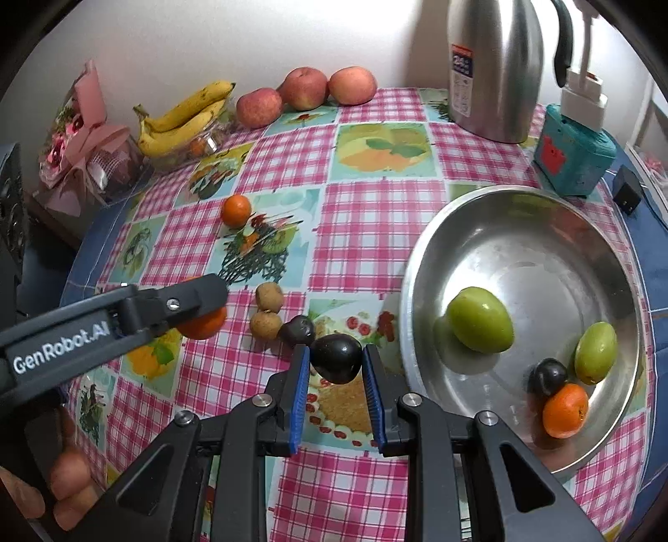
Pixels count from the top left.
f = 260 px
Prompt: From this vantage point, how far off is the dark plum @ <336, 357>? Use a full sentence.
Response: The depth of the dark plum @ <336, 357> is 116 mm.

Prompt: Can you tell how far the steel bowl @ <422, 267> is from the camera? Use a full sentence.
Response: In this image, the depth of the steel bowl @ <422, 267> is roughly 170 mm.

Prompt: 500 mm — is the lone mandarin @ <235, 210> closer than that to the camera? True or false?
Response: True

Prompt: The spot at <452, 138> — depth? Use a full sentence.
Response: The spot at <452, 138> lies at roughly 254 mm from the camera.

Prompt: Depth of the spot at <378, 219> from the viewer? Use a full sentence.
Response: The depth of the spot at <378, 219> is 229 mm.

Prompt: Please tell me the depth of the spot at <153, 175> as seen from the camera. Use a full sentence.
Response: The spot at <153, 175> has a depth from the camera of 418 mm.

